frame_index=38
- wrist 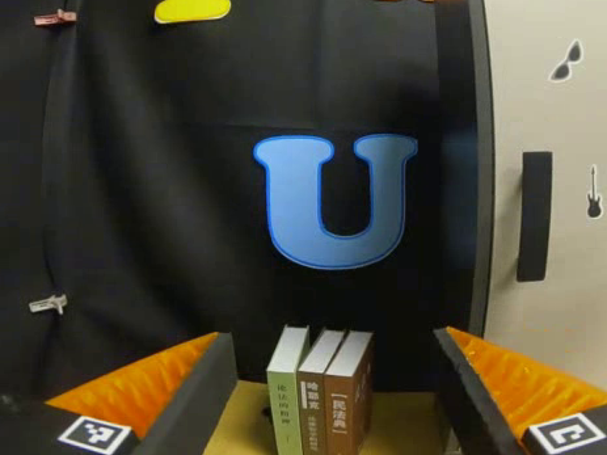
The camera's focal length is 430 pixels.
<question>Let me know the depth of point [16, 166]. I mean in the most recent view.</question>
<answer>approx. 693 mm</answer>
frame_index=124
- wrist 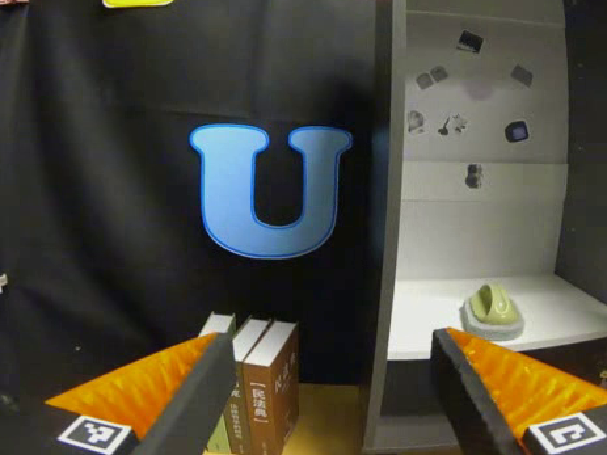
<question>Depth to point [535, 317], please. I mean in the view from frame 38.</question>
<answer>approx. 413 mm</answer>
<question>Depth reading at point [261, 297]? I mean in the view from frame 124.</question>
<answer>approx. 927 mm</answer>
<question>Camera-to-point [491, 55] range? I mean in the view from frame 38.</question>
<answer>approx. 364 mm</answer>
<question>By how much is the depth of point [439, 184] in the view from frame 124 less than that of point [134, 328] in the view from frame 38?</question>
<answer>191 mm</answer>
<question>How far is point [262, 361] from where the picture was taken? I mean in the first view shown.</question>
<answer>approx. 950 mm</answer>
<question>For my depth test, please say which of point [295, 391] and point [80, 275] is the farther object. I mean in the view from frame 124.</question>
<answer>point [80, 275]</answer>
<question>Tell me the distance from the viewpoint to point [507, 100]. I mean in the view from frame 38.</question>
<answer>approx. 369 mm</answer>
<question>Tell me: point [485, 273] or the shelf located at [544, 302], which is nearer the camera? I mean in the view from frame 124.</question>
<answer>the shelf located at [544, 302]</answer>
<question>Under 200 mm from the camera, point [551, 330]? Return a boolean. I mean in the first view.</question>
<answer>false</answer>
